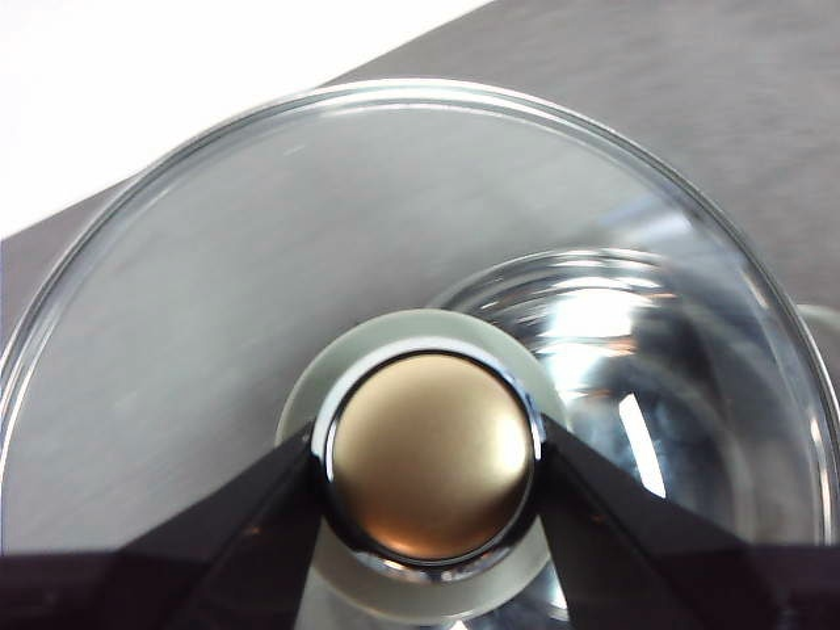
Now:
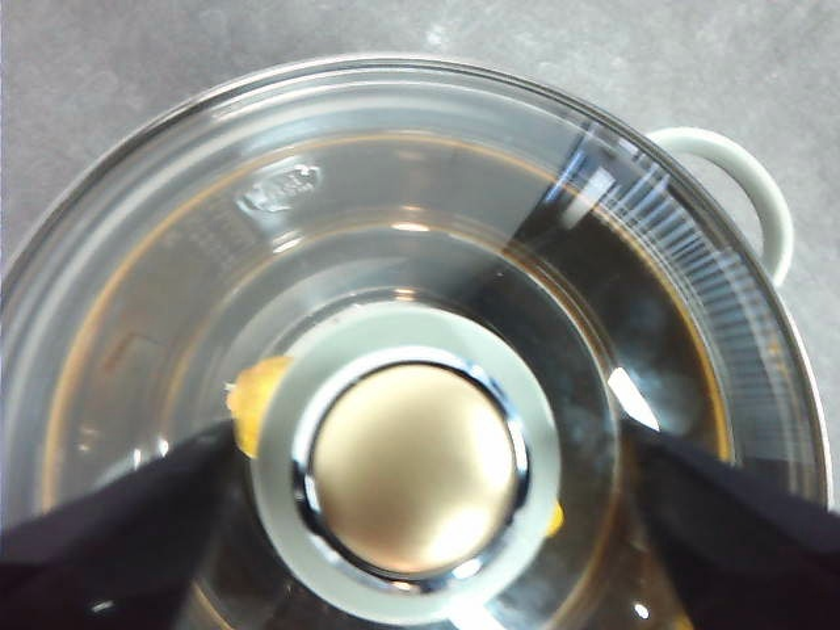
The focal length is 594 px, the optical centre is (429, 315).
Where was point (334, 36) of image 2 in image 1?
[552, 222]
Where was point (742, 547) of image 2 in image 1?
on the gripper
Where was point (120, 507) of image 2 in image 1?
on the gripper
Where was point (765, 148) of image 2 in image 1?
out of view
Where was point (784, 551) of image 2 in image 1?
on the gripper
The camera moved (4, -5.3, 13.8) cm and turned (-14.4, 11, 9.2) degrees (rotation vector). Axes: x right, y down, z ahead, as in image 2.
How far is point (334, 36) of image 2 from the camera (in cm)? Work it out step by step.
Same point in image 1: (552, 222)
Lens distortion: small
With the camera's turn undone = (552, 222) rotated by (14.4, -11, -9.2) degrees = (411, 52)
Shift in x = 411 - 334 = 77 px
Pixels from centre = 411 - 429 = -18 px
Depth = (focal length · move right - pixels from centre · move ahead) / shift = (594 · 4 - (-18) · 13.8) / 77 = (2376 - (-248.4)) / 77 = 2624.4 / 77 = 34.1 cm
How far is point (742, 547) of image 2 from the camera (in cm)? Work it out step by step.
Same point in image 1: it moves with the camera, so can't triangulate
Depth by eye ≈ 9.4 cm
